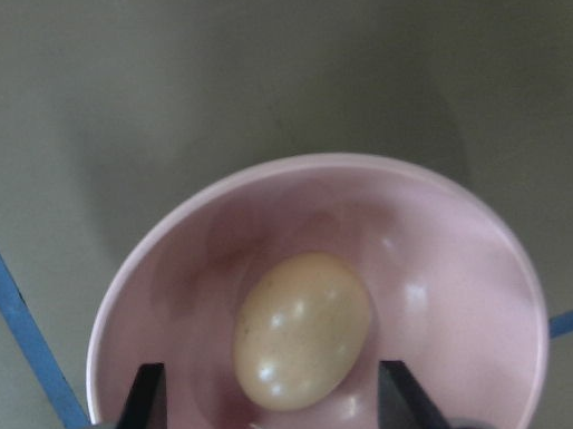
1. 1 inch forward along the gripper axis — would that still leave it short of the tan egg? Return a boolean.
false
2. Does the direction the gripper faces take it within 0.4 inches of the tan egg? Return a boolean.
false
